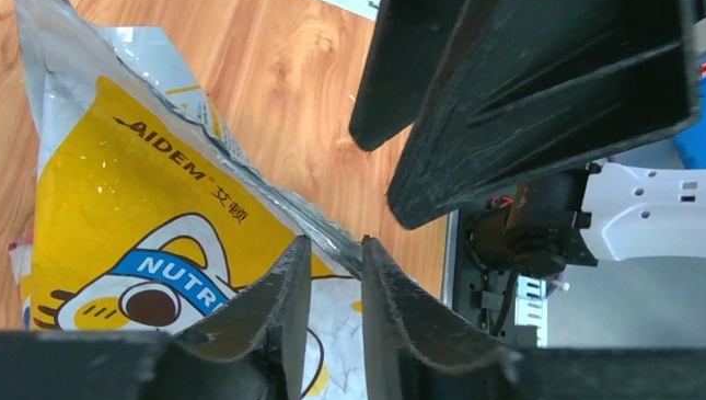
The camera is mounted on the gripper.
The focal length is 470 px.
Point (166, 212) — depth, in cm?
about 18.3 centimeters

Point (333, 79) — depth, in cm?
about 48.7 centimeters

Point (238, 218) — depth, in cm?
about 18.0 centimeters

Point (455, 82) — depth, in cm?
about 11.5 centimeters

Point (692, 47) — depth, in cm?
about 10.5 centimeters

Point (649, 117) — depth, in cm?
about 12.1 centimeters

